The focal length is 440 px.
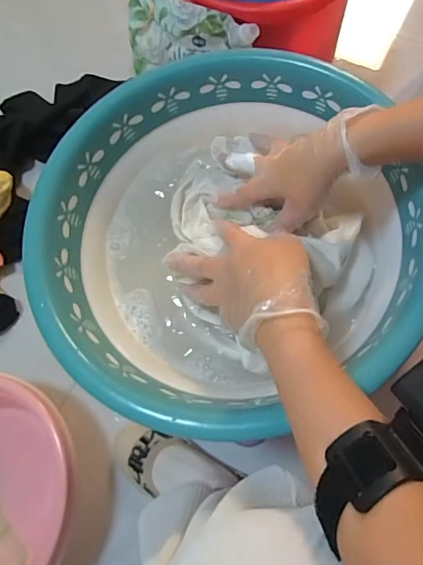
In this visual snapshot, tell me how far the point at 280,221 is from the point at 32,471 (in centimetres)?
53.6

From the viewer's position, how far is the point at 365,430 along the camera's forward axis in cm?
23.6

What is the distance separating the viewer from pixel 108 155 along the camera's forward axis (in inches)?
18.46

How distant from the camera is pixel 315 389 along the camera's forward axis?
10.22 inches

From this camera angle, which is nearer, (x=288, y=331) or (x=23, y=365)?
(x=288, y=331)

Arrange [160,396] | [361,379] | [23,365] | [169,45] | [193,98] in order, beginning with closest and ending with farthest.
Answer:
[361,379]
[160,396]
[193,98]
[169,45]
[23,365]

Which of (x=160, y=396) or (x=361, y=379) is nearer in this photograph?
(x=361, y=379)

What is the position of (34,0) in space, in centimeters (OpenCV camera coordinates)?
(-51.5, -83.5, 126.9)

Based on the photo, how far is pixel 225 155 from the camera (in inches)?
19.23

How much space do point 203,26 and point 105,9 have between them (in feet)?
2.96

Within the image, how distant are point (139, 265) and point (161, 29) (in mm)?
388

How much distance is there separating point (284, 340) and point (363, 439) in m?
0.07

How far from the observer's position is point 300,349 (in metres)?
0.27

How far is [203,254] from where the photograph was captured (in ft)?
1.40

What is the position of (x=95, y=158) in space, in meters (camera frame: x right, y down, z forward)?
(-0.118, -0.131, 0.458)

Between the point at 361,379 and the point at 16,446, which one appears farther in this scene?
the point at 16,446

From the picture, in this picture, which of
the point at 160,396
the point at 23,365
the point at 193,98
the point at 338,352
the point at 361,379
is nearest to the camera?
the point at 361,379

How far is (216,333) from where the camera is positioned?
1.488 feet

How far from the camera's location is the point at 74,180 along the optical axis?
1.464 ft

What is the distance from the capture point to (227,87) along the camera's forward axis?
1.517 feet

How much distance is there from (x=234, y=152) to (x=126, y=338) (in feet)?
0.76

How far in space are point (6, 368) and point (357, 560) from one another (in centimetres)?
69.6

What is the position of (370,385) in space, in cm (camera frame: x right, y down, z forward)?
(11.9, 7.4, 32.2)
